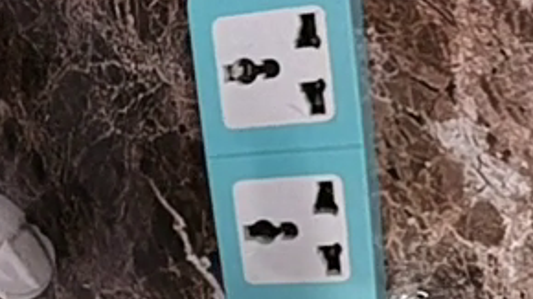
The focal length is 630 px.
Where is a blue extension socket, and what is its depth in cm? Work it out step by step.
Position in the image: (278, 41)
Edges: (206, 155), (371, 138)
Size in pixels = sqrt((371 - 206)^2 + (155 - 138)^2) = 166 px
Actual size ≈ 5.0 cm
Distance = focal length * actual size / size in pixels = 630 * 5.0 / 166 = 19.0 cm
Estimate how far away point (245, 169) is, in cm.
19.0
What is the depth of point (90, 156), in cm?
23.4
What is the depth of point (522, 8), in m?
0.190
